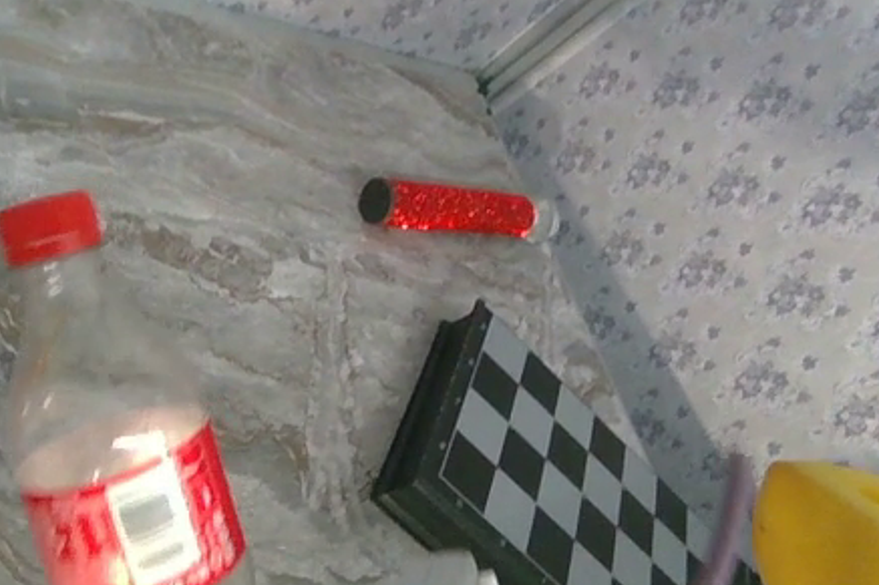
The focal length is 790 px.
Before I do anything, I need to know how wide the slim red tube is. Tell me briefly.
Answer: I'd estimate 0.042 m.
how far apart the folded chessboard at (596, 485) and the red cap at (53, 224)
Tell me briefly.
Answer: About 0.487 m.
I'd like to know the width of the red cap. Tell me briefly.
Answer: It measures about 0.019 m.
